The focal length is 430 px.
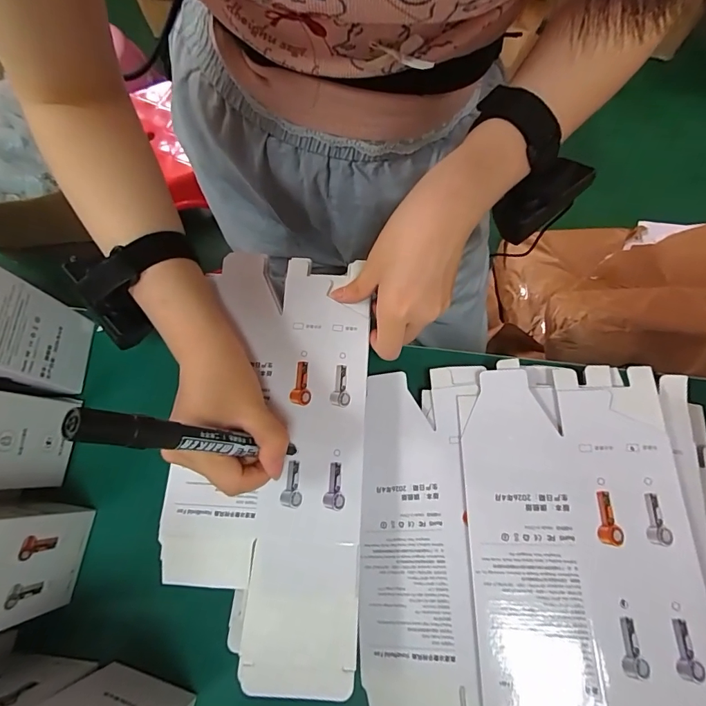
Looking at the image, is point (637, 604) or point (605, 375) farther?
point (605, 375)

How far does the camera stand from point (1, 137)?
107.0cm

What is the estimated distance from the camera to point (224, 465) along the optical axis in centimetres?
25.2

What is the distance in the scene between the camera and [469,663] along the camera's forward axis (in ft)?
0.906

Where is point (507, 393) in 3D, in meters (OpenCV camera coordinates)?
(0.114, 0.030, 0.318)

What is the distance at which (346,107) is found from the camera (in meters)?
0.307

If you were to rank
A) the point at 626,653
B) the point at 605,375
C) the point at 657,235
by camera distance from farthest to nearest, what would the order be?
the point at 657,235, the point at 605,375, the point at 626,653

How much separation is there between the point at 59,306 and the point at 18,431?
111mm

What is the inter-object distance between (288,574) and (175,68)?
1.350 ft

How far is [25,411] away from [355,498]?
26.5 centimetres

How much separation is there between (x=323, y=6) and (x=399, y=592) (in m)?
0.358

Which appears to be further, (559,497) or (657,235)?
(657,235)

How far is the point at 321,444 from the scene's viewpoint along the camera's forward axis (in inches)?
12.18

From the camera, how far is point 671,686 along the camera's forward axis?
25.0 centimetres

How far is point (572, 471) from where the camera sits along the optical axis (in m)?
0.294

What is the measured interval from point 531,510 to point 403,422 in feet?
0.350

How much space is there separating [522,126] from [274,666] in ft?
1.212

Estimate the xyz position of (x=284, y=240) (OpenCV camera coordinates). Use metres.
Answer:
(-0.079, -0.130, 0.488)

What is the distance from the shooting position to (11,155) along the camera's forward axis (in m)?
1.036

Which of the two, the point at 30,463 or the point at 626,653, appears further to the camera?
the point at 30,463

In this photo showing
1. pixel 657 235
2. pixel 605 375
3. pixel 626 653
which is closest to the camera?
pixel 626 653

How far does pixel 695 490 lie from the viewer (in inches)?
11.38

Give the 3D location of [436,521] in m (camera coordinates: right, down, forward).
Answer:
(0.060, 0.121, 0.310)
